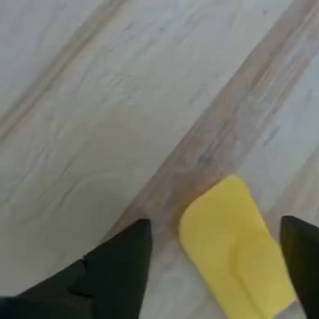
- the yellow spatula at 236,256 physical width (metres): 0.028
